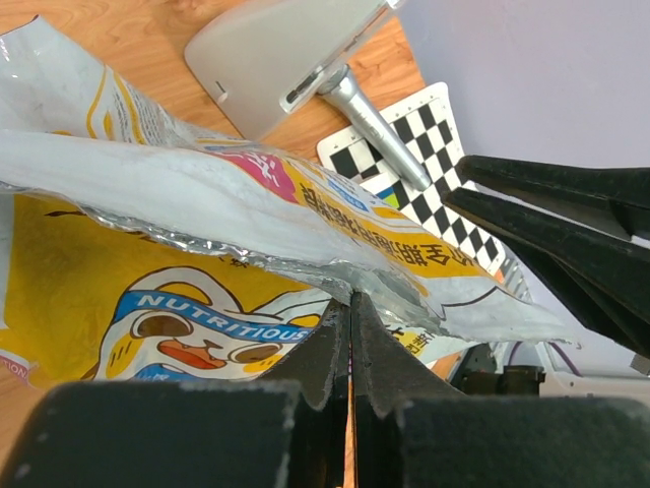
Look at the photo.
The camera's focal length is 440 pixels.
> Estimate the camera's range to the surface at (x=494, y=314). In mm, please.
Approximately 173mm.
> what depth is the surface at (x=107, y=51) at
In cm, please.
It's about 37.0cm away.
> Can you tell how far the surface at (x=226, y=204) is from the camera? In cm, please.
Depth: 12.7cm.
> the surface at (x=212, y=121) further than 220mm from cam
yes
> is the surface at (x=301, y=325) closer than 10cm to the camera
no
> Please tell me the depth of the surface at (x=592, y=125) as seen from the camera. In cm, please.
It's 63.1cm away.
